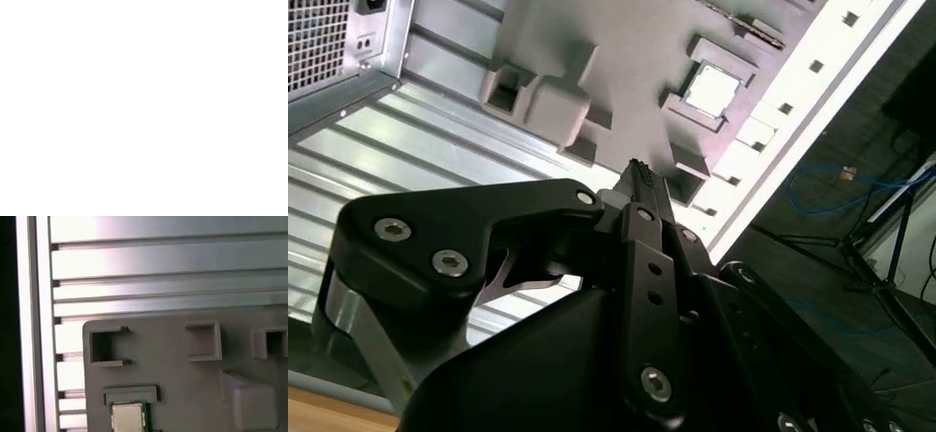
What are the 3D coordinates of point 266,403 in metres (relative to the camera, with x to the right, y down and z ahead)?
(0.080, 0.052, 0.218)

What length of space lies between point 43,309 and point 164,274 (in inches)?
5.39

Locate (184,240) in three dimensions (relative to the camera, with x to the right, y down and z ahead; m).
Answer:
(0.044, -0.091, 0.378)

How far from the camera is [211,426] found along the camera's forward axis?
358mm

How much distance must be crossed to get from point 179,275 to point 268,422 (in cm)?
20.2

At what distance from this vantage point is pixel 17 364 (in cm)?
127.6

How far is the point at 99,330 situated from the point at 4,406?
1.07 meters

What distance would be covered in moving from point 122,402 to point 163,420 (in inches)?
1.86

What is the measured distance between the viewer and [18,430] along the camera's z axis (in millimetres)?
1263

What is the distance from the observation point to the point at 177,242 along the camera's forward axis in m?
0.38

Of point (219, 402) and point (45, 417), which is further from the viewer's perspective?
point (45, 417)

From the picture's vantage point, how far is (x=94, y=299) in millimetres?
386

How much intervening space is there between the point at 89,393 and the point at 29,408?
0.225 ft

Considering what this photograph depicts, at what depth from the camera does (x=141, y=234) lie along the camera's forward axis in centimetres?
38.3

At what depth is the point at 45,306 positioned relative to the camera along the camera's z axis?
0.39m

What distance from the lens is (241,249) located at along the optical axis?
1.216ft

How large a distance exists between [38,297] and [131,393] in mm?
147

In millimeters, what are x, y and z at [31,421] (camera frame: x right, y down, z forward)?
(-118, 104, 384)

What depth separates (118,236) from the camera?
1.265 ft

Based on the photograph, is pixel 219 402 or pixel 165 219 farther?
pixel 165 219

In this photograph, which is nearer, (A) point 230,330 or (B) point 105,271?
(A) point 230,330
